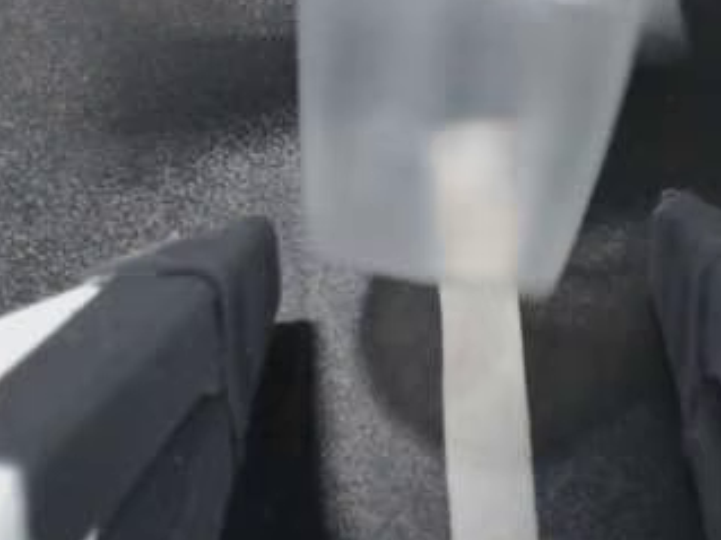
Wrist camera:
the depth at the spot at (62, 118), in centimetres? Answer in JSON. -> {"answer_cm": 17.4}
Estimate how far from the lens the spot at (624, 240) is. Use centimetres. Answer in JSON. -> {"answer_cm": 15.3}
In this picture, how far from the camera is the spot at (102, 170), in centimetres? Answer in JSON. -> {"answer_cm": 16.9}
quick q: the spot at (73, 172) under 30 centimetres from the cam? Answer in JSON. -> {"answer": true}
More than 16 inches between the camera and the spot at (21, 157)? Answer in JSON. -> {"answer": false}
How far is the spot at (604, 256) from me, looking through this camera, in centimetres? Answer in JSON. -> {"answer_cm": 15.3}
